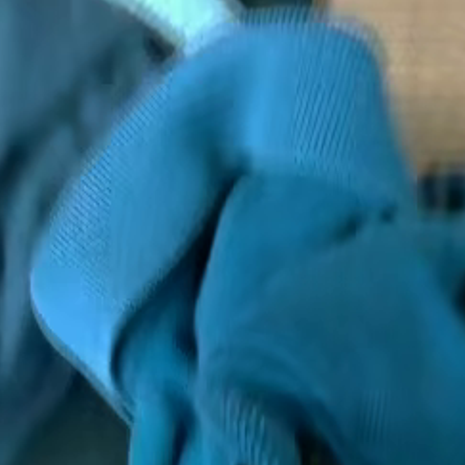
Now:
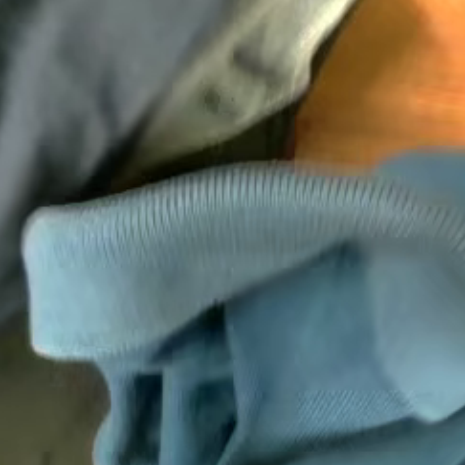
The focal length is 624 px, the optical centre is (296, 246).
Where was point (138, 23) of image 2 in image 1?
[91, 180]
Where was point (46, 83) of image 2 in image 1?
[32, 237]
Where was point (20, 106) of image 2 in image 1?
[15, 257]
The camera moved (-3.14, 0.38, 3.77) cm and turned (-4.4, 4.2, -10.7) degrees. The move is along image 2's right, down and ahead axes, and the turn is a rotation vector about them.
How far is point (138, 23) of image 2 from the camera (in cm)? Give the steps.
Same point in image 1: (91, 180)
Lens distortion: small
Corrected for the turn = (91, 180) rotated by (4.4, -4.2, 10.7) degrees = (57, 86)
Parallax in x = 57 − 138 = -81 px
Pixels from centre = 57 − 296 = -239 px
Depth = (focal length × move right − pixels from centre × move ahead) ÷ parallax = (624 × (-3.14) − (-239) × 3.77) ÷ (-81) = (-1959.36 − (-901.03)) ÷ (-81) = -1058.33 ÷ (-81) = 13.1 cm
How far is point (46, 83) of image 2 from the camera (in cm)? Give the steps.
Same point in image 1: (32, 237)
Lens distortion: small
Corrected for the turn = (32, 237) rotated by (4.4, -4.2, 10.7) degrees = (-14, 133)
Parallax in x = -14 − 46 = -60 px
Pixels from centre = -14 − 296 = -310 px
Depth = (focal length × move right − pixels from centre × move ahead) ÷ parallax = (624 × (-3.14) − (-310) × 3.77) ÷ (-60) = (-1959.36 − (-1168.7)) ÷ (-60) = -790.66 ÷ (-60) = 13.2 cm
